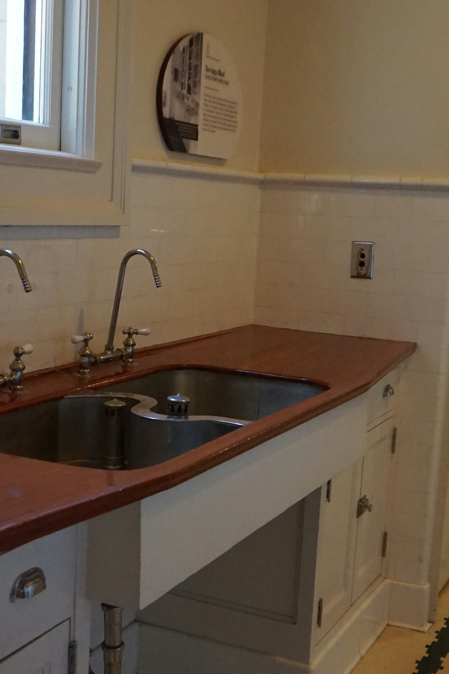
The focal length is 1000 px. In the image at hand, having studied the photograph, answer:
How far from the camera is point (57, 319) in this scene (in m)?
2.53

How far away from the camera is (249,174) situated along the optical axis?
3484 mm

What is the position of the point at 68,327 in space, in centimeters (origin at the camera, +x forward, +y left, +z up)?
(258, 40, 2)

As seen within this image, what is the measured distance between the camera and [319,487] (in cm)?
265

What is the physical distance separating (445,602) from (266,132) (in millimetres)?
1838

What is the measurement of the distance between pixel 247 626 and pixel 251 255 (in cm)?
136

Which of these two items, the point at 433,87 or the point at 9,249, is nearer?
the point at 9,249

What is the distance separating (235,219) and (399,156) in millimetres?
583

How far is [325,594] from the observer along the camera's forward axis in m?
2.87

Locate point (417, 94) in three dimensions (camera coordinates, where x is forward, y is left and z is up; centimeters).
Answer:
(335, -63, 79)

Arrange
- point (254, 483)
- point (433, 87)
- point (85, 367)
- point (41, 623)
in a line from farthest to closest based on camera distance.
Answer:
point (433, 87) > point (85, 367) > point (254, 483) > point (41, 623)

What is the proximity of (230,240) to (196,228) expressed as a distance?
0.26 m

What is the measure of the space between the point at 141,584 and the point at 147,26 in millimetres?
1720

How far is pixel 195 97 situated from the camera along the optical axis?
10.1 feet

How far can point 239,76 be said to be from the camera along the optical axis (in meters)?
3.38

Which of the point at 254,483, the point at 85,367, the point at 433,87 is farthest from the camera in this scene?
the point at 433,87

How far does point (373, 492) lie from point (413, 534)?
0.31 meters

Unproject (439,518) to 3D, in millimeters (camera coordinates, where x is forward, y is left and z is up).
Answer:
(3512, -756, -640)

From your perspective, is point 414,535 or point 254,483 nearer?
point 254,483

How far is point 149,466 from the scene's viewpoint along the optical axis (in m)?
2.11

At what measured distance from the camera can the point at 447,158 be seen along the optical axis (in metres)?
3.33

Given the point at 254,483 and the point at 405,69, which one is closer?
the point at 254,483

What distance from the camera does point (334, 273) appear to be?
3526 millimetres
